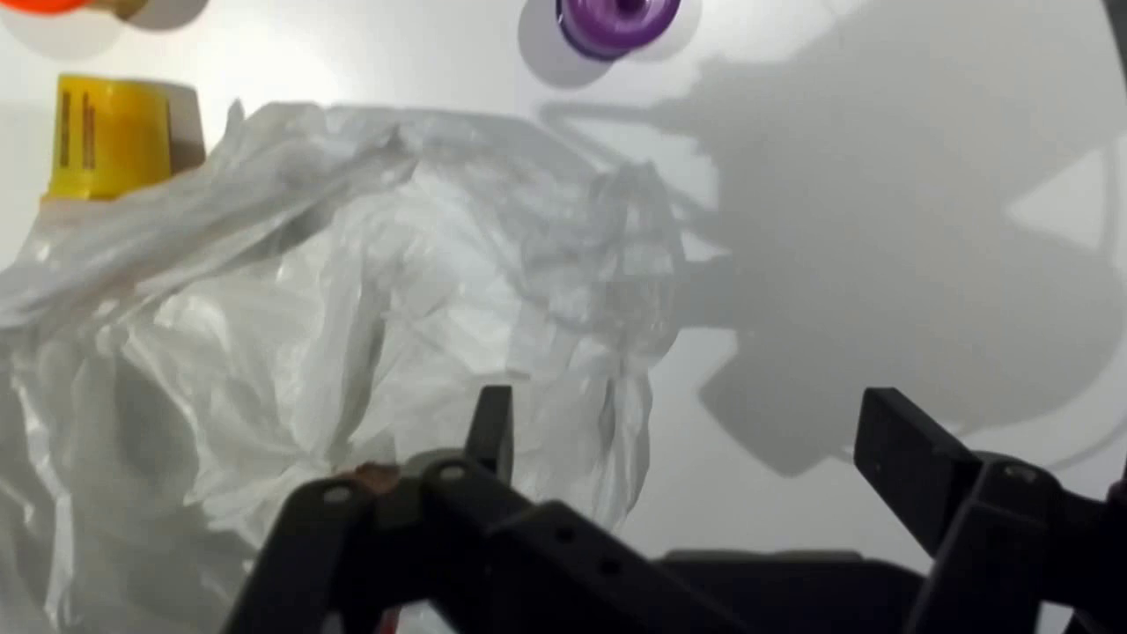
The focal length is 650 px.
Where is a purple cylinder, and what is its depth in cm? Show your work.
Position in the image: (612, 27)
Endpoints: (563, 29), (665, 29)
Span in pixels = 665 - 563 = 102 px
True span ≈ 4.3 cm
Distance from the camera = focal length · true span / span in pixels = 650 · 4.3 / 102 = 27.4 cm
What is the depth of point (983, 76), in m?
0.324
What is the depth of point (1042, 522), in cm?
9.7
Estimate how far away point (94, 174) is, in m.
0.259
